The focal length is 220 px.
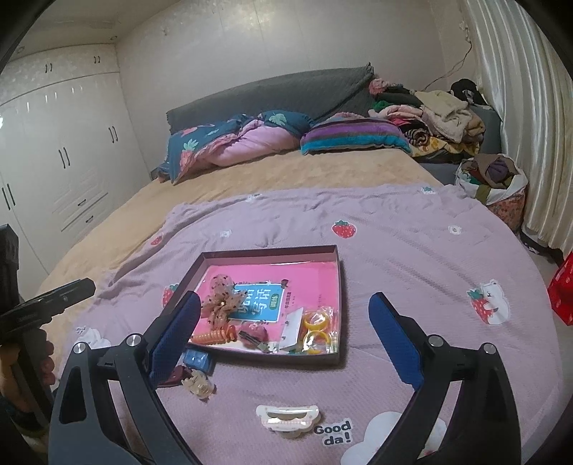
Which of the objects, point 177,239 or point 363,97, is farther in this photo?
point 363,97

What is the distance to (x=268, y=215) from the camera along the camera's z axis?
25.15 inches

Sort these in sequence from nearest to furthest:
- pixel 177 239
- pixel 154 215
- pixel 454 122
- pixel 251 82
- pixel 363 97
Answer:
pixel 177 239 → pixel 154 215 → pixel 454 122 → pixel 363 97 → pixel 251 82

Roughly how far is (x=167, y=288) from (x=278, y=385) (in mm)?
334

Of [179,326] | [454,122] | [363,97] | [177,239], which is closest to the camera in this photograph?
[179,326]

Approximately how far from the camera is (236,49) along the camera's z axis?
1.635 metres

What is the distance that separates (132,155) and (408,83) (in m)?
3.318

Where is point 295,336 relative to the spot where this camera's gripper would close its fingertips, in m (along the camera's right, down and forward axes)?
(0.015, 0.103, 0.151)

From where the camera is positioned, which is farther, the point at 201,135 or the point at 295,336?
the point at 201,135

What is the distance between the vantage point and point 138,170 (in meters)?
2.381

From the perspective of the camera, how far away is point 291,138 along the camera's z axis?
4.192ft

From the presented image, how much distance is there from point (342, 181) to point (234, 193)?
0.433m

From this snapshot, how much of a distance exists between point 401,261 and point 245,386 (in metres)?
0.344

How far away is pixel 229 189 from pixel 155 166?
2.266 metres

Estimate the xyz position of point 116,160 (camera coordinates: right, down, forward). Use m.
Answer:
(-2.053, -0.923, 1.996)

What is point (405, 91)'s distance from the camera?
138.8cm

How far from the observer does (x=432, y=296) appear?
295mm

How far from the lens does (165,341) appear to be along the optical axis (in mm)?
73

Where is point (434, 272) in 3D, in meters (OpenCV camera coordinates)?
(0.275, 0.067, 0.331)

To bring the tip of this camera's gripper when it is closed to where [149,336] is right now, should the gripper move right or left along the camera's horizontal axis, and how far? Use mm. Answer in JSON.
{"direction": "left", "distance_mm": 56}

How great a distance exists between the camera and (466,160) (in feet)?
3.669

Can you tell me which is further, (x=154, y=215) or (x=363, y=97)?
(x=363, y=97)

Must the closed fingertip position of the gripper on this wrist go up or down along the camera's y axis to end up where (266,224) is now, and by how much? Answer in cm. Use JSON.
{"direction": "up", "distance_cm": 6.6}

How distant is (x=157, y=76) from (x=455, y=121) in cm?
306.2

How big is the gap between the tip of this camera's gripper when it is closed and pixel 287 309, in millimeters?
240

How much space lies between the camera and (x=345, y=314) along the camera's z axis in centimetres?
31.7

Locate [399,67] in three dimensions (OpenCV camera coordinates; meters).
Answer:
(1.120, -1.627, 1.441)
